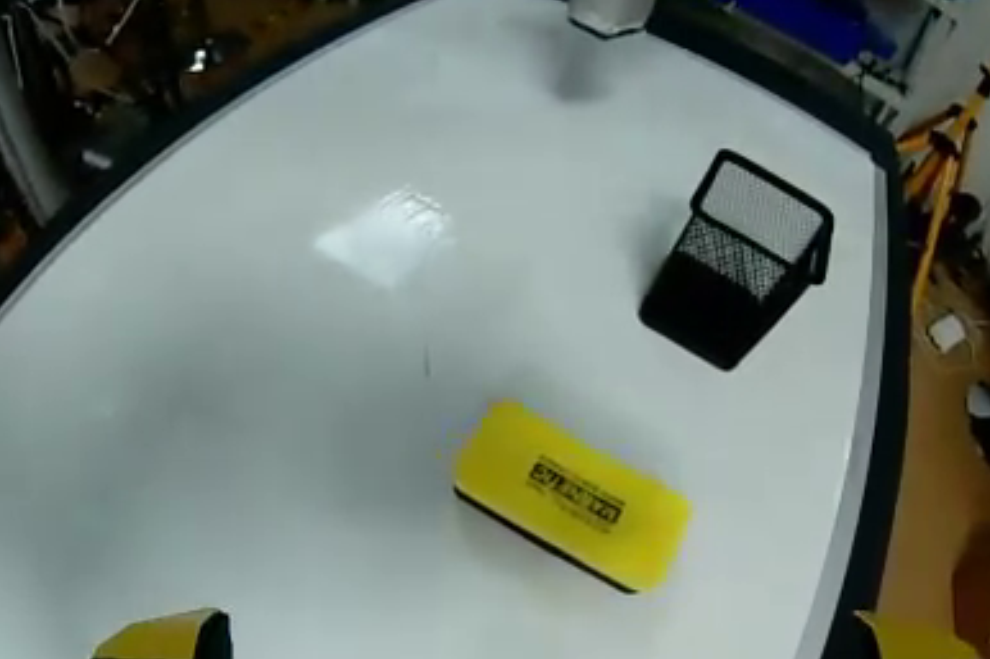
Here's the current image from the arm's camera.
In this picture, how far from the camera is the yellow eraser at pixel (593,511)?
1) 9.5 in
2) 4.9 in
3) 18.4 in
1)
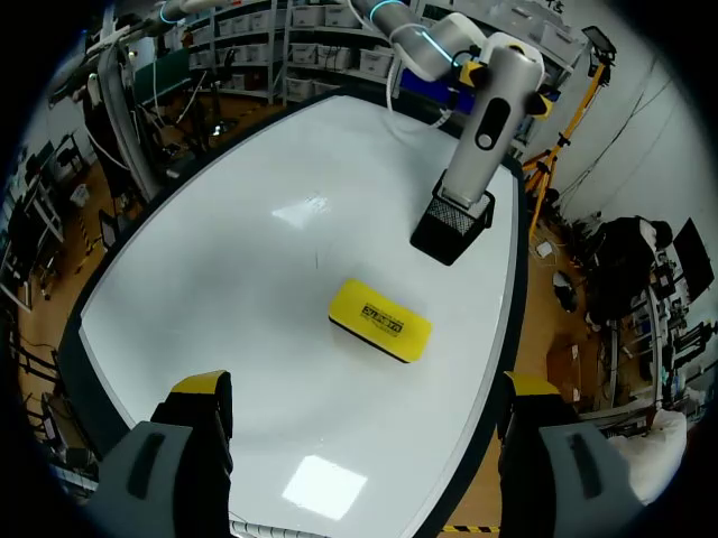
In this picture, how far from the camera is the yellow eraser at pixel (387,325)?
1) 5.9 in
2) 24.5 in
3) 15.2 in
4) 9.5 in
4)
